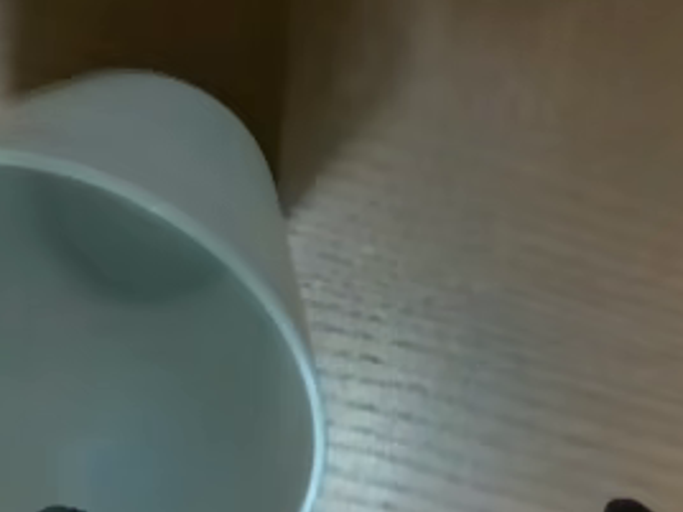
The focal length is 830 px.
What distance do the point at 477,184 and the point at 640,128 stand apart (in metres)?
0.034

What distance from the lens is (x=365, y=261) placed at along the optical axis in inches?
7.08

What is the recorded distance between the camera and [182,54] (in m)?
0.160

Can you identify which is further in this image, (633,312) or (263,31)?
(633,312)

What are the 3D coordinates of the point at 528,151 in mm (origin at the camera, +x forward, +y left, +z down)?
(170, -38, -21)

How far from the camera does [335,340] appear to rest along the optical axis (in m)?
0.188

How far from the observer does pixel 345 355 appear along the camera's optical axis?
0.190 m

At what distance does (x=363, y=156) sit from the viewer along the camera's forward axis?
0.170 metres

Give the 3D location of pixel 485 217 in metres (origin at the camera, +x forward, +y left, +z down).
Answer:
(0.176, -0.030, -0.008)

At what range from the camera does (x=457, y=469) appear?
205mm

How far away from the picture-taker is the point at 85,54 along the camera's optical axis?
0.160m

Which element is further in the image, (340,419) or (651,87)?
(340,419)

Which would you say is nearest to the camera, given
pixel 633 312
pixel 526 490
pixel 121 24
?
pixel 121 24

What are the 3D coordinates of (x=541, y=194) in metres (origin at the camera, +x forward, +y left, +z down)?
(0.174, -0.042, -0.013)

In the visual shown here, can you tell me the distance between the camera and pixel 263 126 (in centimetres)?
16.7

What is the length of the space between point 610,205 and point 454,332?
0.044 meters

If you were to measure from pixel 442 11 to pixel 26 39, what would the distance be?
79mm

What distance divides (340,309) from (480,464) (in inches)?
2.21

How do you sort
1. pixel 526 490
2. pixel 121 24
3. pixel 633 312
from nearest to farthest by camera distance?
pixel 121 24
pixel 633 312
pixel 526 490

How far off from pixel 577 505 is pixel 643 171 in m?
0.090

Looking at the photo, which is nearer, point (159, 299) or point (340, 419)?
point (159, 299)

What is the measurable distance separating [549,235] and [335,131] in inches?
2.02

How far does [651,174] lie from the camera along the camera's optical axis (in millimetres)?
173
